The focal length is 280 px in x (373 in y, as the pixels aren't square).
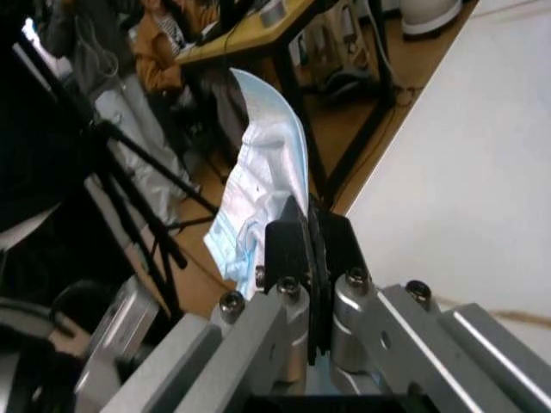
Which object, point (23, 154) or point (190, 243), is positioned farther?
point (190, 243)

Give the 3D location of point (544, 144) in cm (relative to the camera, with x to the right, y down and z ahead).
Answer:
(25.7, -4.3, 25.9)

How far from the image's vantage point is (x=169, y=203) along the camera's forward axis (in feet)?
6.851

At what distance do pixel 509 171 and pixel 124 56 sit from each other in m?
2.033

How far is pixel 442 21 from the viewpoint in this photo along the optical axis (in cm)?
193.2

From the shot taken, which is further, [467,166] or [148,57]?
[148,57]

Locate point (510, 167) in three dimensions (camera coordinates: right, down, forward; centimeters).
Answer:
(22.8, -2.7, 26.1)

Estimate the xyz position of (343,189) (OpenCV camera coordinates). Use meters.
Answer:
(0.397, -0.067, 1.537)

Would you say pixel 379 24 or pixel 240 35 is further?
pixel 379 24

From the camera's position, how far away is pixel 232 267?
16.3 cm

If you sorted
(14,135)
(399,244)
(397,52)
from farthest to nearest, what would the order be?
(397,52) → (14,135) → (399,244)

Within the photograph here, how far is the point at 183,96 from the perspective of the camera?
6.635 ft

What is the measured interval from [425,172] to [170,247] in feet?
2.451

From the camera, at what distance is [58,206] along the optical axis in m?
0.610

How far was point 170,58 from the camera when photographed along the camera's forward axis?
1.886 metres

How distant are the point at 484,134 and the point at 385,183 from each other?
108mm

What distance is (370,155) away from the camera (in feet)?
5.250

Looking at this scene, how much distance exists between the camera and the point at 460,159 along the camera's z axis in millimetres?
292

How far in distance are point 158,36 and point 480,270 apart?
2.094 metres

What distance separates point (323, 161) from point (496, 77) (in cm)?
143.1

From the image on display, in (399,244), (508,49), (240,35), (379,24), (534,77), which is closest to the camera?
(399,244)

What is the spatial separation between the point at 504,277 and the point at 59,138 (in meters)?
0.753

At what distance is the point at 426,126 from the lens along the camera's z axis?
0.345 m
